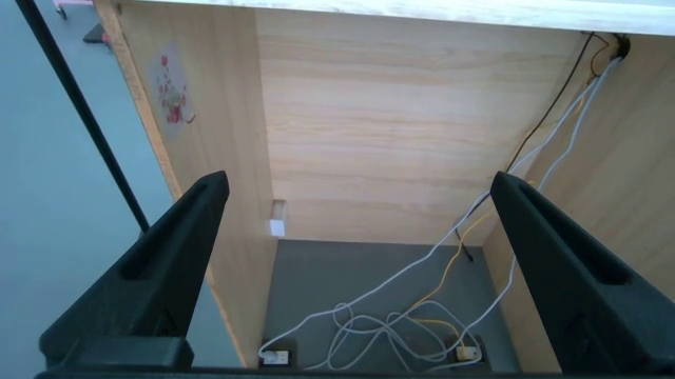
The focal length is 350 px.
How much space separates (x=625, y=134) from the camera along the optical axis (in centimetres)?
69.2

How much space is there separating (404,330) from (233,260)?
2.039ft

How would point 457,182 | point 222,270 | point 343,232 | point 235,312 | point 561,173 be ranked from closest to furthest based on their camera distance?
point 222,270 → point 235,312 → point 561,173 → point 457,182 → point 343,232

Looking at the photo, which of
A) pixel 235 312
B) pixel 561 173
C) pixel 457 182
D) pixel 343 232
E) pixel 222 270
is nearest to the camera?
pixel 222 270

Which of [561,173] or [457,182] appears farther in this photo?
[457,182]

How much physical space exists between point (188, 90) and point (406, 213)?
32.92 inches

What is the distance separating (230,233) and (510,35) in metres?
0.671

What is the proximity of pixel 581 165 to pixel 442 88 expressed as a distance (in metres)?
0.352

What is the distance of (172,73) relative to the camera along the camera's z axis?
0.334 m

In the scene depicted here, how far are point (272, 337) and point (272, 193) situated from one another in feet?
1.313

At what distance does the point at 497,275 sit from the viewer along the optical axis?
1.120 meters

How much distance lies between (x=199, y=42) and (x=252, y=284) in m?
0.537

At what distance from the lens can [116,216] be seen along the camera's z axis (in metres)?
1.201

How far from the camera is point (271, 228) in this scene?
1.014 m

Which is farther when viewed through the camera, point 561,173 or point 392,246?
point 392,246

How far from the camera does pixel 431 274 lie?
3.757 ft

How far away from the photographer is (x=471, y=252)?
1204mm

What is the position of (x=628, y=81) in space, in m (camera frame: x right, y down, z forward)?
(0.559, -0.228, 0.693)

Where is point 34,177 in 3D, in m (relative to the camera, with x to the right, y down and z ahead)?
(-1.116, -0.082, 1.322)

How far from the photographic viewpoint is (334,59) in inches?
29.56

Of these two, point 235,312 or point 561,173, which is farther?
point 561,173

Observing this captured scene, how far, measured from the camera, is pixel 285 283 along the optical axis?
3.556ft

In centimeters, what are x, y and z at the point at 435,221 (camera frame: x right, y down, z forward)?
(31.0, 7.2, 113.8)
